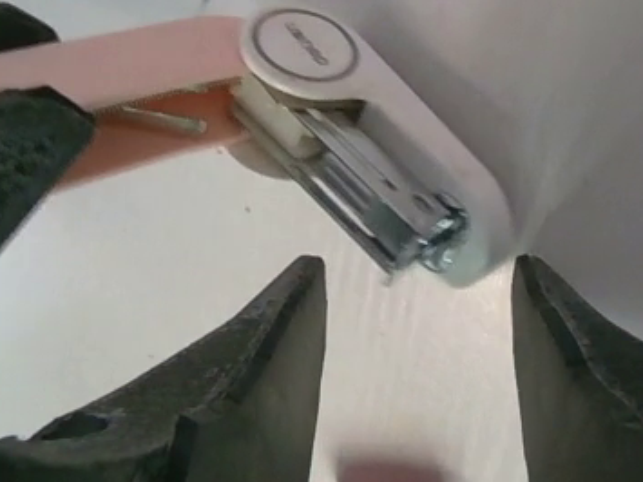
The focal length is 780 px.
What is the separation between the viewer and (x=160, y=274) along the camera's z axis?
0.240 metres

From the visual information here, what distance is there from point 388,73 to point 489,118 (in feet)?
0.074

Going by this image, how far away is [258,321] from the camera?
11.1 centimetres

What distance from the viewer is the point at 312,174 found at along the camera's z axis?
14.8 centimetres

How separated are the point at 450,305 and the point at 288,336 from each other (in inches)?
2.67

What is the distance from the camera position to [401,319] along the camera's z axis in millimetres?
176

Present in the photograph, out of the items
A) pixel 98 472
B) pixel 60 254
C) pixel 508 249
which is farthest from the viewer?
pixel 60 254

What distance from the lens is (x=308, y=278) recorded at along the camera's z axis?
0.131 metres

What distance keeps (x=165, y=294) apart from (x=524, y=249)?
12.6 cm

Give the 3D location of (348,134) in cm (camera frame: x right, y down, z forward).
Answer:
(0.5, -2.0, 14.8)

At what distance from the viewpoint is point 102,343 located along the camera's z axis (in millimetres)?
275

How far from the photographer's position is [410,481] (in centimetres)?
18.7

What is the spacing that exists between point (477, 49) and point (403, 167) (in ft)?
0.087

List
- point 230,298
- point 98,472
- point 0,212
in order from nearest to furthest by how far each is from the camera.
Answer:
point 98,472
point 0,212
point 230,298

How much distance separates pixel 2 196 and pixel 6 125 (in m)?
0.012

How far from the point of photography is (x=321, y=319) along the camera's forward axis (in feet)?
0.442

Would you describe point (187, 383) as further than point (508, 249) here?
No

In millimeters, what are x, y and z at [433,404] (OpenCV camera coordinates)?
(26, 36, 175)

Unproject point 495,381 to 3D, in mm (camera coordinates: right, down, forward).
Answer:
(36, 29, 161)

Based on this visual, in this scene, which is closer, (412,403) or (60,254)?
(412,403)

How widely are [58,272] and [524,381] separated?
0.666 feet

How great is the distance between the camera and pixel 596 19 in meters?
0.125

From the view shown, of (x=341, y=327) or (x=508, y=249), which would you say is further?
(x=341, y=327)
